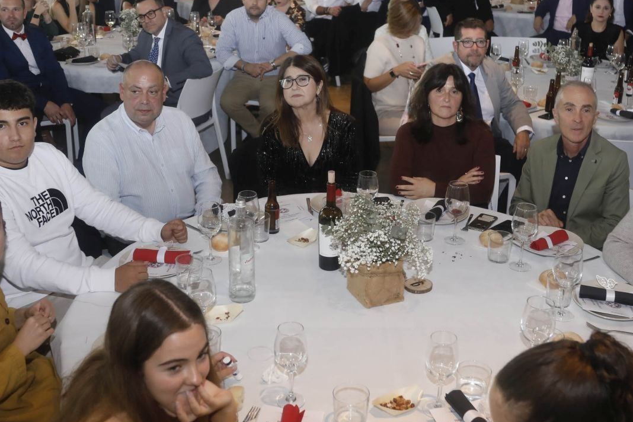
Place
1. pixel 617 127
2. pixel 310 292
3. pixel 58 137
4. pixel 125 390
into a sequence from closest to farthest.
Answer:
pixel 125 390
pixel 310 292
pixel 617 127
pixel 58 137

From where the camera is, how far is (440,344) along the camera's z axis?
1.89 meters

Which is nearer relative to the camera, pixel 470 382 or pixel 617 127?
pixel 470 382

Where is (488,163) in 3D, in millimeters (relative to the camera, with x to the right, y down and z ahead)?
(854, -239, 3590)

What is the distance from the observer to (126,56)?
5760 millimetres

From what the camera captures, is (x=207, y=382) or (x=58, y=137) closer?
(x=207, y=382)

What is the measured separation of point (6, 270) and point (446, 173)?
2.03m

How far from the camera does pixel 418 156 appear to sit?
360 centimetres

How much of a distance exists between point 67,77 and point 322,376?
446 centimetres

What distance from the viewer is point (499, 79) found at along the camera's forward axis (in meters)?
4.68

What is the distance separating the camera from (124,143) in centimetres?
335

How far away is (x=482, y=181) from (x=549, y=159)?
1.30 feet

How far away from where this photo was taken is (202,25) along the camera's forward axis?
742 centimetres

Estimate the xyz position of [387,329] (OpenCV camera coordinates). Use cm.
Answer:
(21, 35, 217)

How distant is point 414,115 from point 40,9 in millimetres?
4856

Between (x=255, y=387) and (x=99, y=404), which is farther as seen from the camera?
(x=255, y=387)

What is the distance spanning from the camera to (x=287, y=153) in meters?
3.53

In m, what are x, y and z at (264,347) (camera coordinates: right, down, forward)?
(-0.15, 0.38, 2.08)

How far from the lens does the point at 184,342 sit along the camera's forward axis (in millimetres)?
1591

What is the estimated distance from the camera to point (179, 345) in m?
1.58

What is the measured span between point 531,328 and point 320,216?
0.85 metres

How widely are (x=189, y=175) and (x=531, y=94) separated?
8.29 feet

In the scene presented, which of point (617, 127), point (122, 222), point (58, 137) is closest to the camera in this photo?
point (122, 222)
